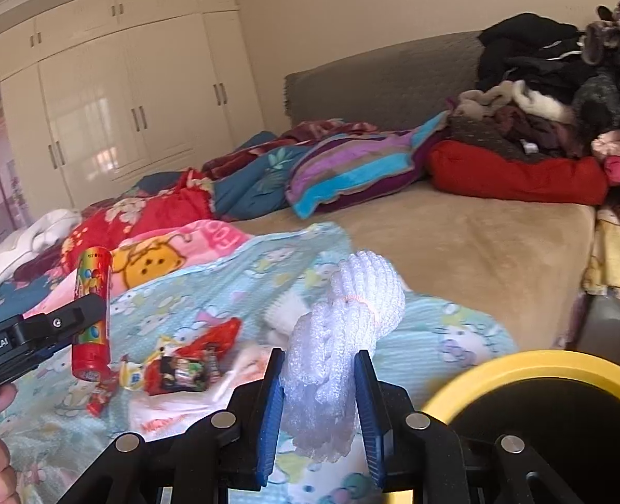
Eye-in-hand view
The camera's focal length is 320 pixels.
From the surface at <266, 128> to the surface at <137, 246> it is 2.75 m.
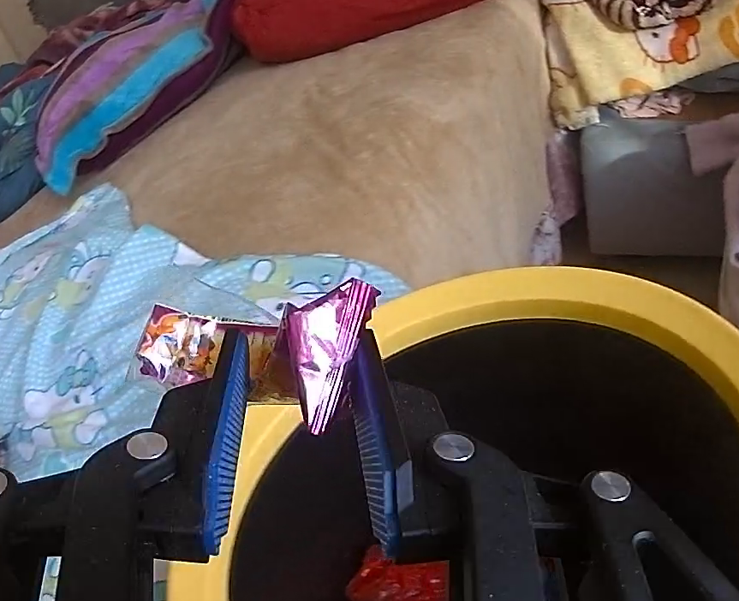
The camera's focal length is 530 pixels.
From the surface at <349, 574> to the surface at <195, 288> it is 0.23 m.
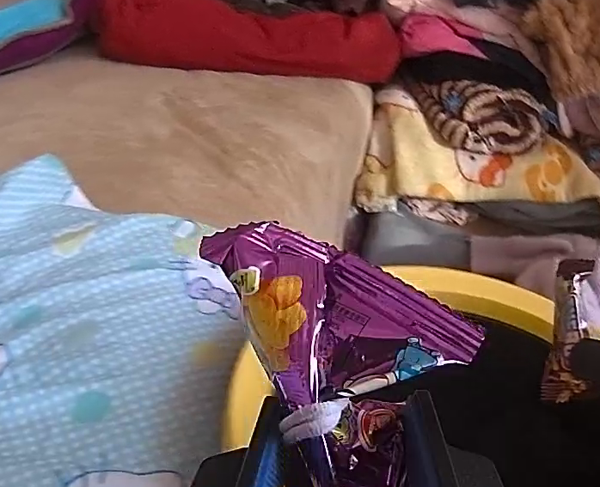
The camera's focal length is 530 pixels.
From the surface at <425, 251> to the surface at <186, 362> it is 0.65 m.
